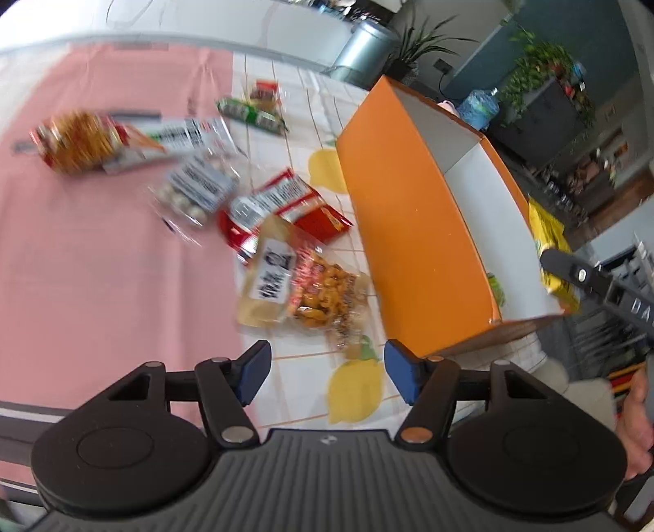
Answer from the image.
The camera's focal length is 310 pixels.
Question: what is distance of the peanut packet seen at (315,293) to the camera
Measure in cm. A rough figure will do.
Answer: Roughly 23 cm.

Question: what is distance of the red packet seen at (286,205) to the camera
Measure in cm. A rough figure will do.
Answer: Roughly 26 cm.

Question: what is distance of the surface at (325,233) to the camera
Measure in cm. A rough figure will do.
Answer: Roughly 28 cm.

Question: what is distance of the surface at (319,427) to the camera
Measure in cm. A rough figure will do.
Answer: Roughly 21 cm.

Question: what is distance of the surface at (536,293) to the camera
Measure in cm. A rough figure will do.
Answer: Roughly 32 cm.

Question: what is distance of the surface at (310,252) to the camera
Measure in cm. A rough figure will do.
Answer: Roughly 24 cm.

